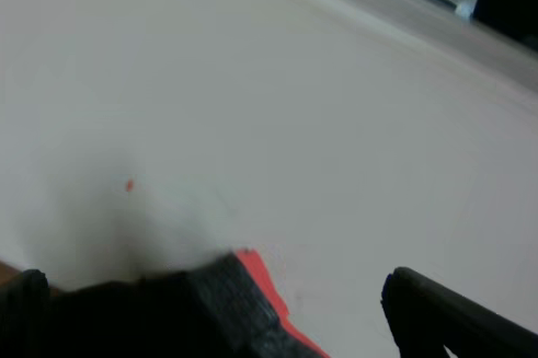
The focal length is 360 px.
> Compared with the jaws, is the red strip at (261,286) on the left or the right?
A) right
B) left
A
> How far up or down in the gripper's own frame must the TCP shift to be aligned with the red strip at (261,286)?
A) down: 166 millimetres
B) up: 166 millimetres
A
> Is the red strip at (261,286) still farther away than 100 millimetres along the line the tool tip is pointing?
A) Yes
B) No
A
